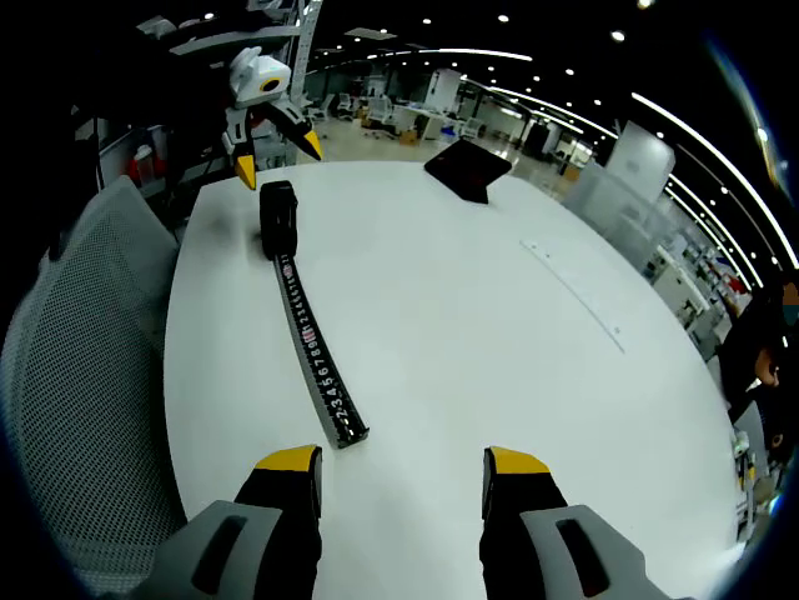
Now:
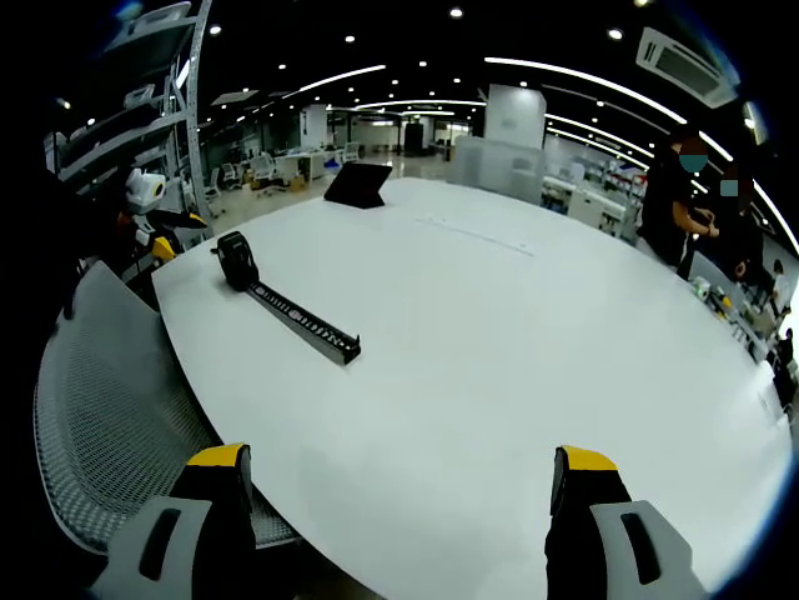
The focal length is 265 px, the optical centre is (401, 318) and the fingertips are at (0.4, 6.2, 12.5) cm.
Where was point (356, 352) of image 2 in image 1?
[359, 439]
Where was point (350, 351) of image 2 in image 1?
[351, 437]
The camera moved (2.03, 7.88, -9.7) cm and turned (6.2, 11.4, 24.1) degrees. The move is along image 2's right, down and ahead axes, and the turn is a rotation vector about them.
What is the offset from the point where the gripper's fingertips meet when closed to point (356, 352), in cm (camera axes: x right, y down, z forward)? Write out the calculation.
Match in image 1: (359, 439)
Lens distortion: small
Without the rotation = (359, 439) rotated by (-6.2, -11.4, -24.1) degrees = (366, 499)
Shift in y = 499 - 352 = 147 px
Pixels from centre = 499 - 318 = 181 px
Depth = (focal length * move down - pixels from centre * move ahead) / shift = (265 * 7.88 - 181 * (-9.7)) / 147 = (2088.2 - (-1755.7)) / 147 = 3843.9 / 147 = 26.1 cm
Right of the camera = (x - centre x) * depth / focal length = (356 - 401) * 26.1 / 265 = -4.4 cm
Down from the camera = (y - centre y) * depth / focal length = (352 - 318) * 26.1 / 265 = 3.3 cm
From the fingertips = (right, down, depth) - fingertips = (-4.4, 3.3, 26.1) - (0.4, 6.2, 12.5) = (-4.8, -2.9, 13.6) cm
Would the fingertips close on that exact spot? no
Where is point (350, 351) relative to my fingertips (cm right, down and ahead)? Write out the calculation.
Match in image 1: (351, 437)
Lens distortion: small
Without the rotation = (351, 437) rotated by (-6.2, -11.4, -24.1) degrees = (357, 501)
Shift in y = 501 - 351 = 150 px
Pixels from centre = 501 - 318 = 183 px
Depth = (focal length * move down - pixels from centre * move ahead) / shift = (265 * 7.88 - 183 * (-9.7)) / 150 = (2088.2 - (-1775.1)) / 150 = 3863.3 / 150 = 25.8 cm
Right of the camera ≈ -5.1 cm
Down from the camera ≈ 3.3 cm
From the fingertips = (right, down, depth) - fingertips = (-5.1, 3.3, 25.8) - (0.4, 6.2, 12.5) = (-5.5, -2.9, 13.3) cm
Would the fingertips close on that exact spot? no
